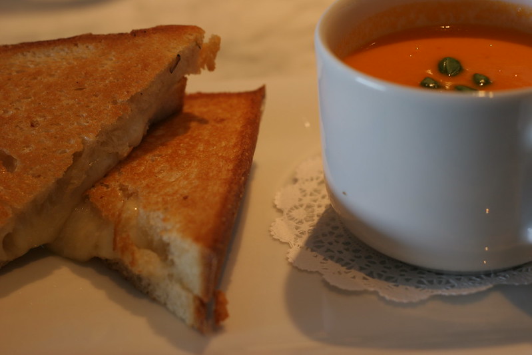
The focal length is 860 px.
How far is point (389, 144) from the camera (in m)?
0.28
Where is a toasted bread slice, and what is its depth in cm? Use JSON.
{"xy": [173, 205], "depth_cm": 32.2}
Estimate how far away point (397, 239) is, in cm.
30.0
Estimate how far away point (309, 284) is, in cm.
31.5
